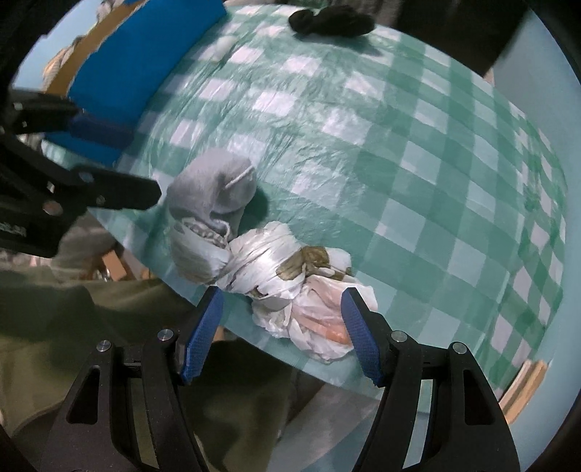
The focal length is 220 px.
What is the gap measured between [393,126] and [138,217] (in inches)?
9.43

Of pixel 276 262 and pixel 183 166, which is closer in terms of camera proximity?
pixel 276 262

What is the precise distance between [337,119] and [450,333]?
0.19 metres

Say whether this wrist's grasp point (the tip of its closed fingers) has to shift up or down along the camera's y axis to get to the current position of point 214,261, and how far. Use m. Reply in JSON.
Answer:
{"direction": "up", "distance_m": 0.021}

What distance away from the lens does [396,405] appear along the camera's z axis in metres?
0.04

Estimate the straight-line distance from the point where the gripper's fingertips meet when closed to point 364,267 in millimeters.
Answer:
58

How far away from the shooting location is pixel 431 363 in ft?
0.20

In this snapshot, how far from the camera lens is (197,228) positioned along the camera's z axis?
5.04 inches

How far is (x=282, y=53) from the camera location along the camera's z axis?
0.18 m

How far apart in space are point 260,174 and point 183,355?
0.437 ft

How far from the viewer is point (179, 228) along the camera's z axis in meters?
0.12

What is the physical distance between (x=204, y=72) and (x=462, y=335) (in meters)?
0.35

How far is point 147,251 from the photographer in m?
0.17

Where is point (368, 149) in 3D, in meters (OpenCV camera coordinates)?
(0.066, -0.065, 0.151)

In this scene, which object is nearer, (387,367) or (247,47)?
(387,367)

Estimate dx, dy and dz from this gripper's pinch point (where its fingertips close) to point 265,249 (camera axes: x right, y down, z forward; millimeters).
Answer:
(-10, -28, 0)

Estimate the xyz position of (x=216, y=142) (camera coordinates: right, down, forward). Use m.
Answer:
(-0.055, -0.079, 0.175)

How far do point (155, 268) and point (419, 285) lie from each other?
8.26 inches

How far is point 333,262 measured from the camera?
13.3cm

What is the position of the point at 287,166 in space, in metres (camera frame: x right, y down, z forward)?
(0.005, -0.051, 0.161)

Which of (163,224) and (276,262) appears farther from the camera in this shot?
(163,224)

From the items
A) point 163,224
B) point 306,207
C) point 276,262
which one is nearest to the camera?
point 276,262

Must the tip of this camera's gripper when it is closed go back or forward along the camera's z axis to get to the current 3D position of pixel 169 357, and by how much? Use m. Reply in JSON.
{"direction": "back", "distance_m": 0.064}

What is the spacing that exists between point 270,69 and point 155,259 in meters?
0.21

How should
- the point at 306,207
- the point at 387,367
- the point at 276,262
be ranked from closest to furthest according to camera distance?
the point at 387,367 < the point at 276,262 < the point at 306,207

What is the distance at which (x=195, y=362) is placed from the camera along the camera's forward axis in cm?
6.9

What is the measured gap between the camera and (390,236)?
141 millimetres
